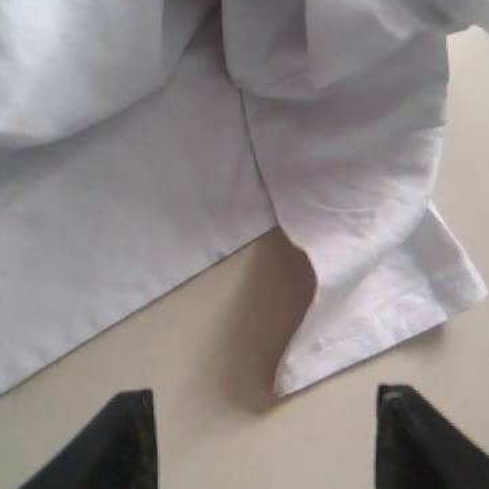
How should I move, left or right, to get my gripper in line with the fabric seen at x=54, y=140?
left

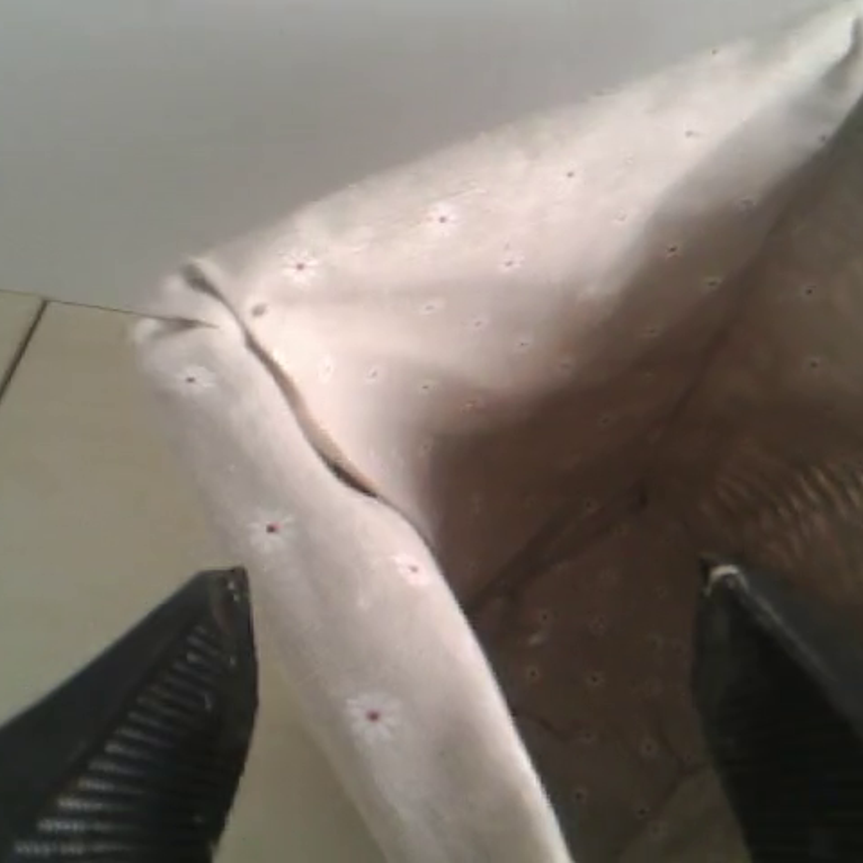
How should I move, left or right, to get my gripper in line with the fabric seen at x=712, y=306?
right

